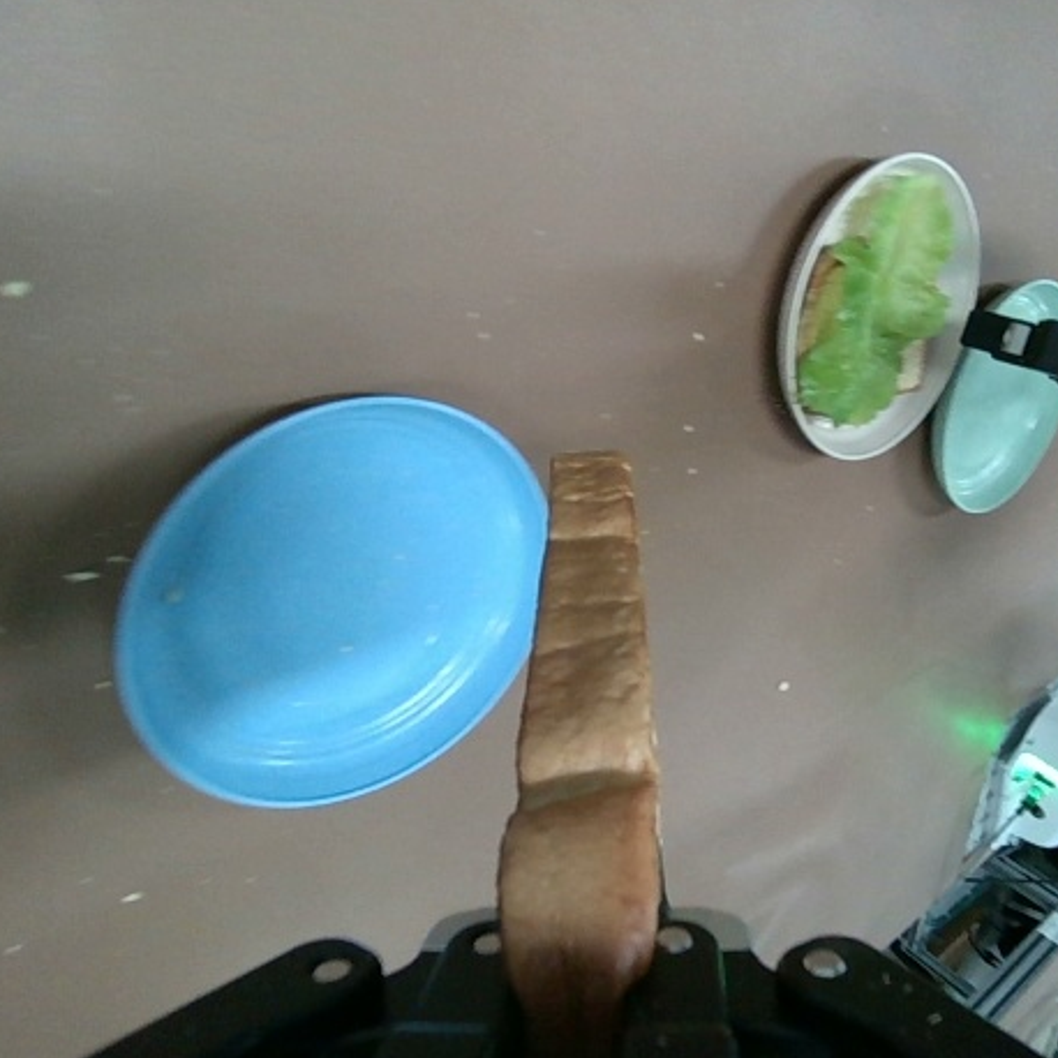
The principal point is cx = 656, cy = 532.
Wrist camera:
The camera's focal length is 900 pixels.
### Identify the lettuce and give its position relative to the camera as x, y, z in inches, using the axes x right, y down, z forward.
(5.6, -5.6, 21.9)

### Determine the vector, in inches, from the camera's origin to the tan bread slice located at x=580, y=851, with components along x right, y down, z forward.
(-0.4, 1.6, 4.4)

